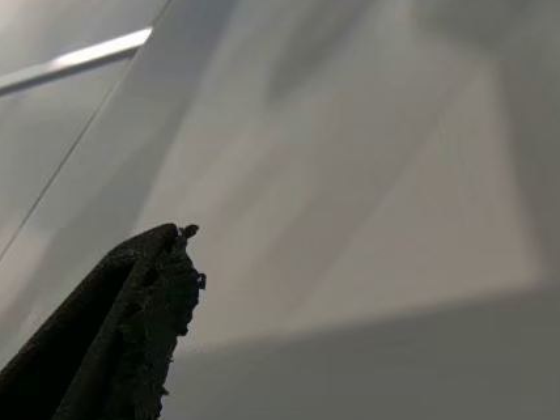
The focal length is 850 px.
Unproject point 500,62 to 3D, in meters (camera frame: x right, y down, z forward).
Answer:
(0.094, -0.063, 0.356)

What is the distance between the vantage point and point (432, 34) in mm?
402

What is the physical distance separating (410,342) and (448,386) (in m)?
0.02

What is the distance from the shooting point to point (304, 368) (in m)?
0.26

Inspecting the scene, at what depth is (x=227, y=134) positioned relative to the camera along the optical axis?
0.41m

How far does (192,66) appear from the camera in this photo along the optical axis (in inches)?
19.36

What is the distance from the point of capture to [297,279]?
0.970ft

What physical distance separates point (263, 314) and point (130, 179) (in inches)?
5.77

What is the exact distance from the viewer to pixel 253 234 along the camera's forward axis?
0.33m

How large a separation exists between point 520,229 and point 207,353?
0.11 meters

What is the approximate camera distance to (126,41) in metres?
0.57

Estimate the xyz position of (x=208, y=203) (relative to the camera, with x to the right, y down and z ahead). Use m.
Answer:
(-0.028, -0.002, 0.363)

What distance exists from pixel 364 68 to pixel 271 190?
0.09 metres

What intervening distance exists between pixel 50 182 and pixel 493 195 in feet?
0.80

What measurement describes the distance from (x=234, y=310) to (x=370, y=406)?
3.04 inches

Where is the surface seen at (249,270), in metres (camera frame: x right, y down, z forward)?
(-0.010, 0.022, 0.312)

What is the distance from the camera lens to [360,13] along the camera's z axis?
1.499 feet

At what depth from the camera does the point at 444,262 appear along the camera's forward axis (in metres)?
0.27
